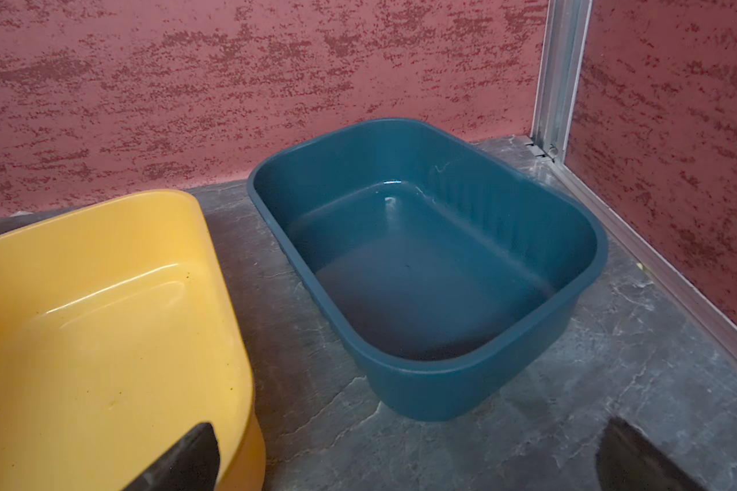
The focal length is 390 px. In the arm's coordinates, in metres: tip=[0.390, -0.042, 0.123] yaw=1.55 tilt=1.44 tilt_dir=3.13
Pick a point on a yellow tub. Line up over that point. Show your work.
Yellow tub: at (53, 356)
Where the gripper would land: below the picture
Gap right in the picture ≈ -0.239 m
Gap up in the picture ≈ 0.119 m
Picture right, in the arm's axes = (cos(yaw), sin(yaw)) = (cos(1.55), sin(1.55)) = (0.021, 1.000)
Picture up, in the arm's axes = (-sin(yaw), cos(yaw)) = (-1.000, 0.021)
Move = gap right × picture right + gap up × picture up = -0.239 × (0.021, 1.000) + 0.119 × (-1.000, 0.021) = (-0.124, -0.237) m
Target = tip + move = (0.390, -0.042) + (-0.124, -0.237) = (0.266, -0.279) m
Length of the move = √((-0.124)² + (-0.237)²) = 0.267 m
Lined up before the move (within 0.02 m)? 0.267 ≥ 0.02, so no
